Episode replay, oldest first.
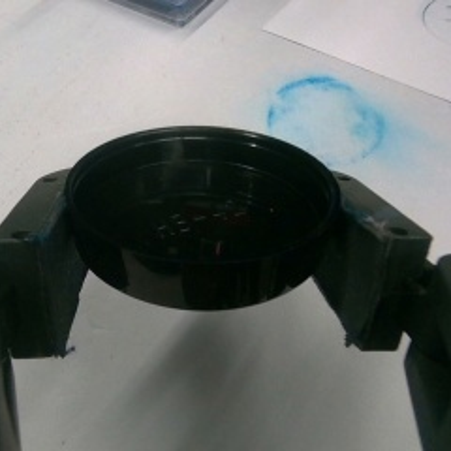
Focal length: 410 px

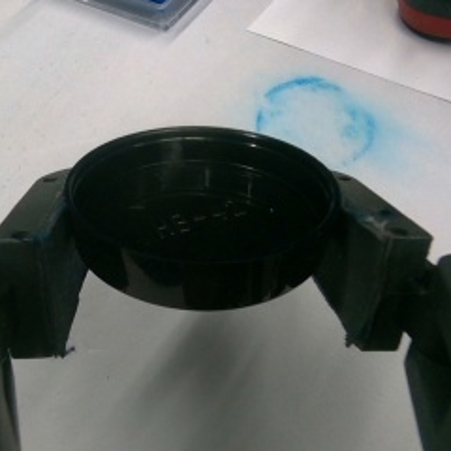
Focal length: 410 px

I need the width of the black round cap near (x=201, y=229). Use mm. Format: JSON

{"estimate_mm": 55}

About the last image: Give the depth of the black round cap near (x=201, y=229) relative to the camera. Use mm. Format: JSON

{"estimate_mm": 100}

